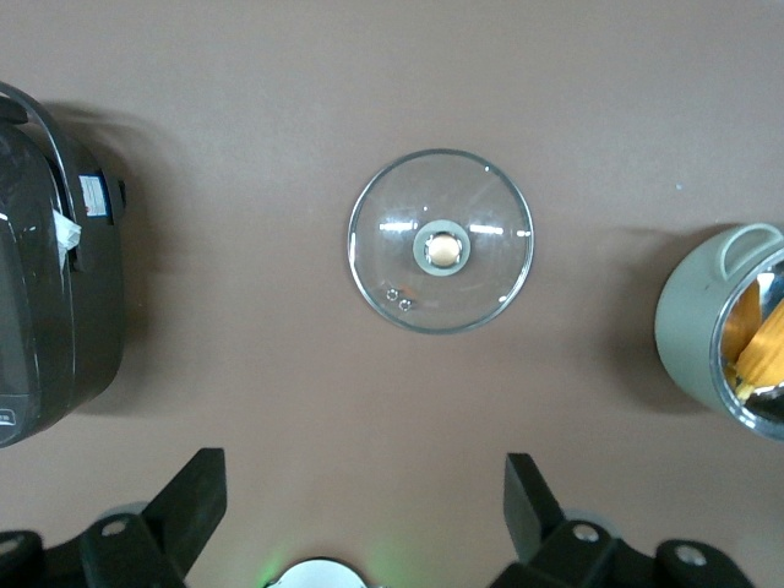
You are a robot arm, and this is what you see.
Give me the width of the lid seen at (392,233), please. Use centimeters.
24.1 centimeters
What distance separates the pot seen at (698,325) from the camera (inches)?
Close to 20.8 inches.
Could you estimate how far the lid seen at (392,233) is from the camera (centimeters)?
Maybe 61.9 centimeters.
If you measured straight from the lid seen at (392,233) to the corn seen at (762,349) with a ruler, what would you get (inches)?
The distance is about 18.5 inches.
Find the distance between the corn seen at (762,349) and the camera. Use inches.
The corn seen at (762,349) sits about 22.2 inches away.
